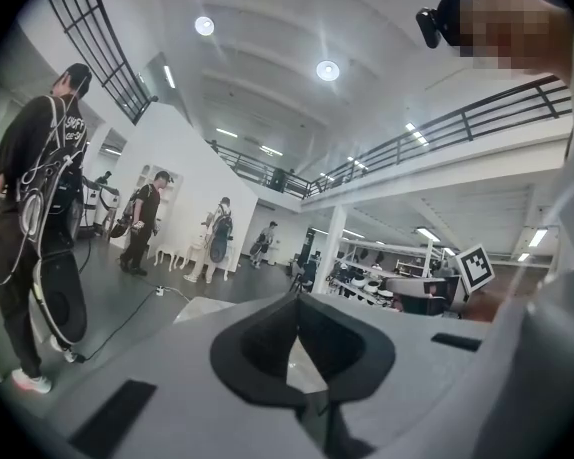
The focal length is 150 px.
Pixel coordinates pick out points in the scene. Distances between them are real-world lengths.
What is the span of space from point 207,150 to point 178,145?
74.9 cm

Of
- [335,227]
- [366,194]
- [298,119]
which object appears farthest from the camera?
[298,119]

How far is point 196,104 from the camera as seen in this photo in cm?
465.0

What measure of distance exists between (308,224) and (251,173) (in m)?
3.08

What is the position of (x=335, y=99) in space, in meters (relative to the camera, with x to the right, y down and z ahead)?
(1.584, -4.376, 3.892)

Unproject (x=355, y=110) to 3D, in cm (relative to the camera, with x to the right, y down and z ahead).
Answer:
(234.4, -413.8, 403.9)

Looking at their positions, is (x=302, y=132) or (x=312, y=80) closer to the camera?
(x=312, y=80)

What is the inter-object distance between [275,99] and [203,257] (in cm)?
578.6

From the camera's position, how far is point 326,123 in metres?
5.01

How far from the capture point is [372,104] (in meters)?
3.56

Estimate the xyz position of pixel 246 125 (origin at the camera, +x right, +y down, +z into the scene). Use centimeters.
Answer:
(-199.7, -492.5, 617.3)

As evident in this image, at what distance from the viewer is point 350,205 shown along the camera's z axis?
3.25 m

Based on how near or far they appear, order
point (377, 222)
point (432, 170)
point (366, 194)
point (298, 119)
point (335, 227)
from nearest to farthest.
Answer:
1. point (432, 170)
2. point (366, 194)
3. point (335, 227)
4. point (377, 222)
5. point (298, 119)

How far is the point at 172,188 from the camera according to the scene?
9.446ft

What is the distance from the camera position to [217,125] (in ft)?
21.09

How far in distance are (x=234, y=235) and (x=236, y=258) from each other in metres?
0.58

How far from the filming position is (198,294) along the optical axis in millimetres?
2220

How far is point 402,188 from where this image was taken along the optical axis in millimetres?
1987

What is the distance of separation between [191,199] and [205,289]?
6.771ft

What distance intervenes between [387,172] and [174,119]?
5030 millimetres

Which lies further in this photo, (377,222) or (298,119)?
(298,119)

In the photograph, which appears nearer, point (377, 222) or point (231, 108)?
point (377, 222)

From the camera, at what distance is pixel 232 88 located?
4.20 metres
